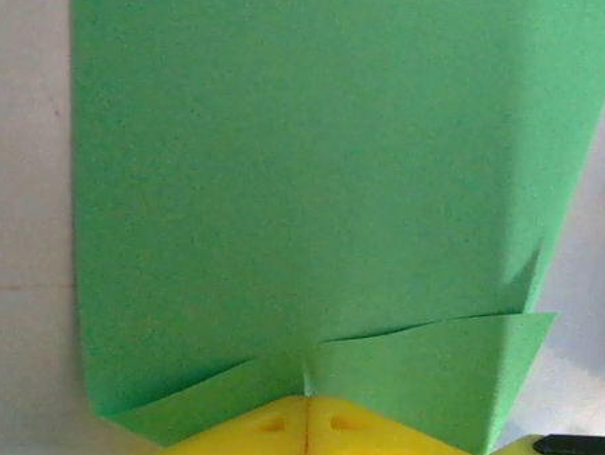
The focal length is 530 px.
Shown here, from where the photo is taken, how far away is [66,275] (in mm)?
60

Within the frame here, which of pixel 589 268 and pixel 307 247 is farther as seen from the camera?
pixel 589 268

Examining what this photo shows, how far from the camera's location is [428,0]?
0.073 meters

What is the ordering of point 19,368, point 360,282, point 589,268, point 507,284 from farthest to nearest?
1. point 589,268
2. point 507,284
3. point 360,282
4. point 19,368

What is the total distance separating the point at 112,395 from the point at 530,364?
0.105m

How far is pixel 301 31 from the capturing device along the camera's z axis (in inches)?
2.51

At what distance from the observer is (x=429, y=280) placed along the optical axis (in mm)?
97

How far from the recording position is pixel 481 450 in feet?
0.438

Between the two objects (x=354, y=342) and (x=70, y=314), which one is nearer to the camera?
(x=70, y=314)

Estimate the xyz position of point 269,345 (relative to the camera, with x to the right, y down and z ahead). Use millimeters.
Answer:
(-5, 18, 81)

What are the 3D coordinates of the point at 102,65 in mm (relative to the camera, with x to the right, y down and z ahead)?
(-20, -16, 53)

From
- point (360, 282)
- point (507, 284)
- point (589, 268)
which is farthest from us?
point (589, 268)

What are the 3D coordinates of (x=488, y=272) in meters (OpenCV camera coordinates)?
(0.038, 0.009, 0.107)

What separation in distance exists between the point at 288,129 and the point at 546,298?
3.63 inches

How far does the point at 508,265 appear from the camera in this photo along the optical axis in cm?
11.0

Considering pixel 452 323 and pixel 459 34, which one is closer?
pixel 459 34

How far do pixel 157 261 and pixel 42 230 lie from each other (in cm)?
1.4

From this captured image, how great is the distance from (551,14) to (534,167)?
0.091ft

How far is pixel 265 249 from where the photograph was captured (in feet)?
0.242

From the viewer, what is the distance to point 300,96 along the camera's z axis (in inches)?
2.65

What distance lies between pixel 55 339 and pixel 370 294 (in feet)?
0.161

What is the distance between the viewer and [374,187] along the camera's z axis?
0.265 feet

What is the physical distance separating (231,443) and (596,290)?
11.7 centimetres
